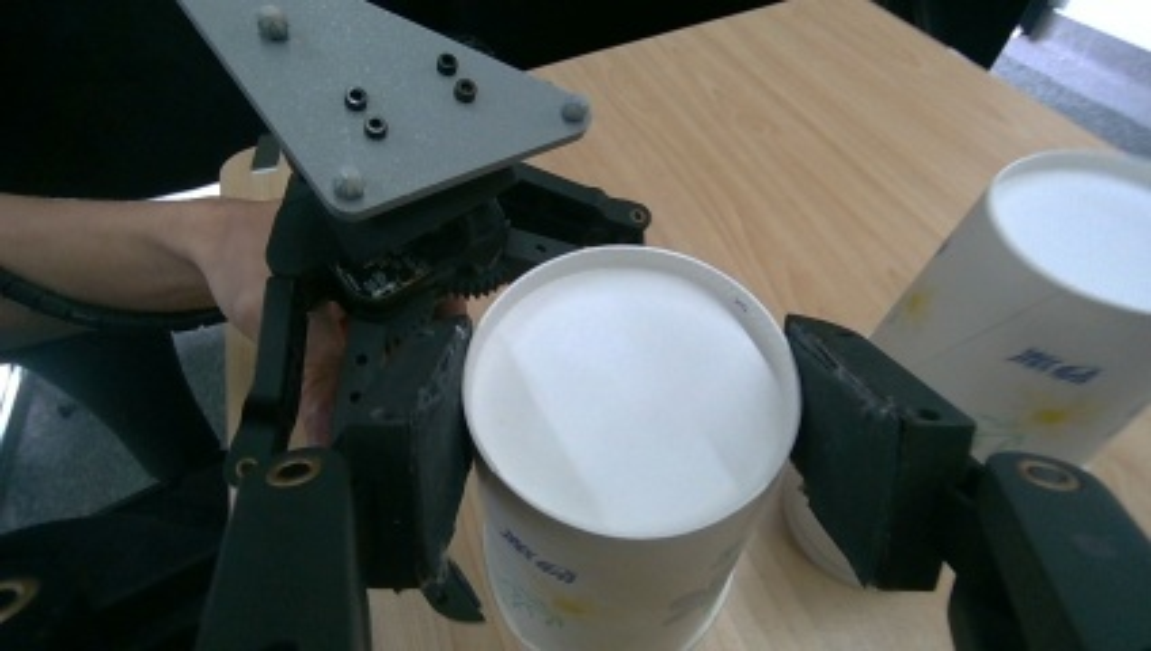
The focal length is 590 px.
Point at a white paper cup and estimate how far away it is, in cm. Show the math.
Position in the image: (633, 386)
Opposite edges: (479, 448), (788, 448)
Size in the image = 788 - 479 = 309 px
Actual size ≈ 4.2 cm
Depth = focal length × actual size / size in the image = 590 × 4.2 / 309 = 8.0 cm
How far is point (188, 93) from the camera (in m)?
1.062
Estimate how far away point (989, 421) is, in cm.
14.9
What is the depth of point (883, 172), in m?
0.407
